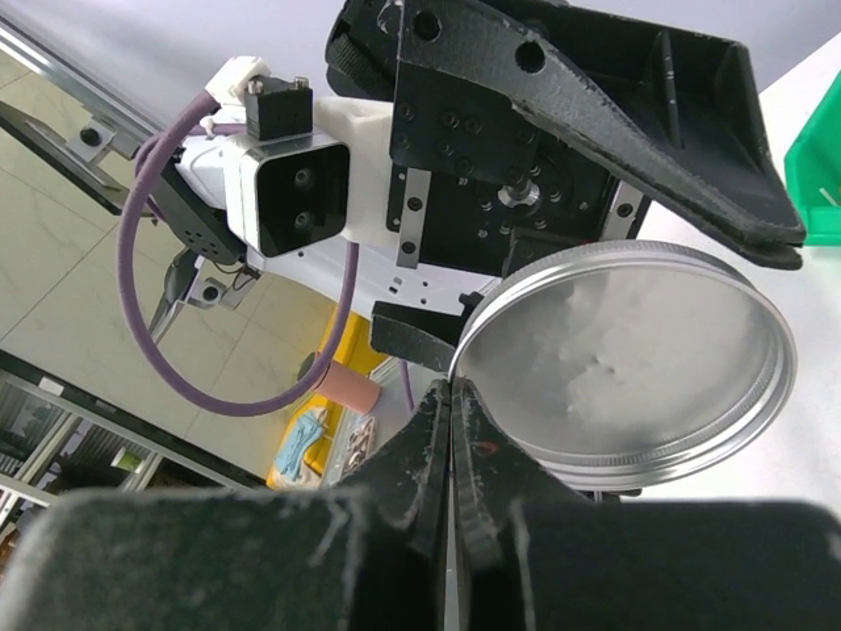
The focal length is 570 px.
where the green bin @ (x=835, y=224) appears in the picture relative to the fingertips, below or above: Above
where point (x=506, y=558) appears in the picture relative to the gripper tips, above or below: Below
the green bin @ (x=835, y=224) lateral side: Right
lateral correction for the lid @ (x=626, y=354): 44 mm right
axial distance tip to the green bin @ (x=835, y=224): 219 mm
